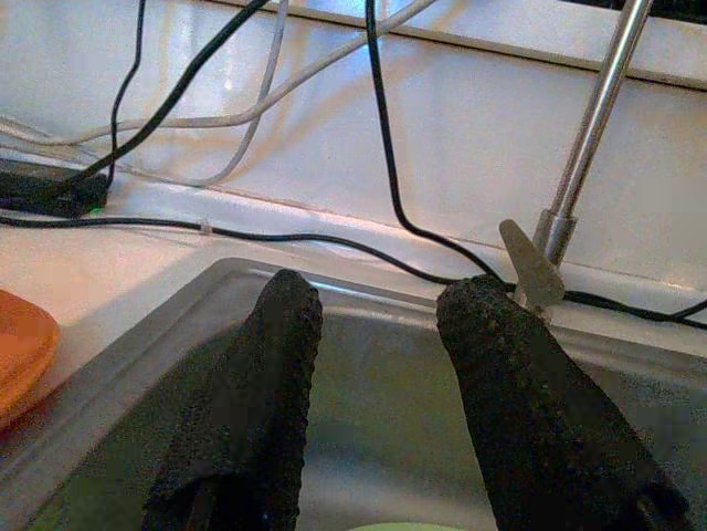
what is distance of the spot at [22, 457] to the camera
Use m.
0.173 m
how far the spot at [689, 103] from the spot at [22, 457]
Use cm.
48.8 cm
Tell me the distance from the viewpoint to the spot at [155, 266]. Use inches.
13.7 in
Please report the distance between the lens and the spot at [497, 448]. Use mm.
71 mm
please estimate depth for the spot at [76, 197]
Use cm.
40.3 cm
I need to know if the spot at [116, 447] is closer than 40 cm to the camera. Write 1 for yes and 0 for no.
1
